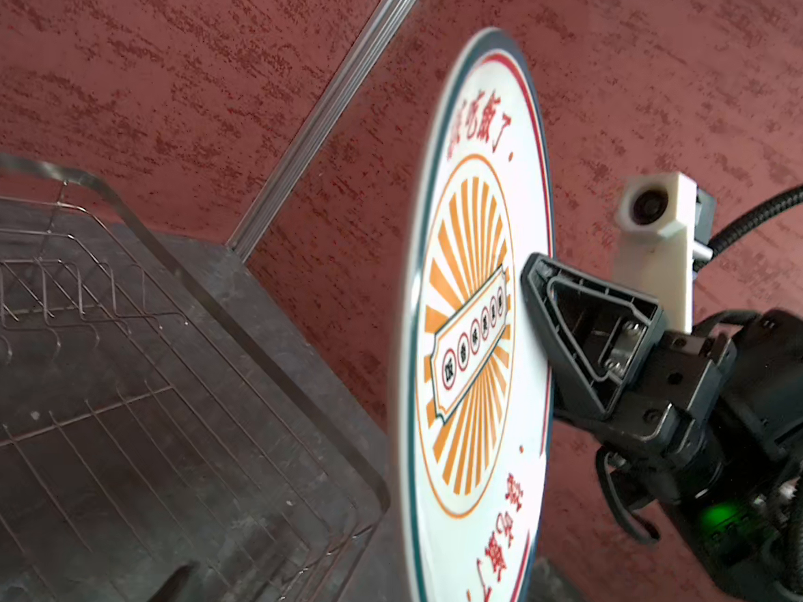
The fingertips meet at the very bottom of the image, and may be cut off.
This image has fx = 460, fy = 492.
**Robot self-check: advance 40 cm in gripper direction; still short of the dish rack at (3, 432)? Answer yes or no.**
No

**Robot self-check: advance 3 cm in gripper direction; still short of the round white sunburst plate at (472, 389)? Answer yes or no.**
Yes

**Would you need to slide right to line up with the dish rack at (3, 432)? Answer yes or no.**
No

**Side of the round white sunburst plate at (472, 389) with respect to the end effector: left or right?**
Right

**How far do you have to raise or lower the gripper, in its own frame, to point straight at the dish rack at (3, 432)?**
Down: 12.1 cm

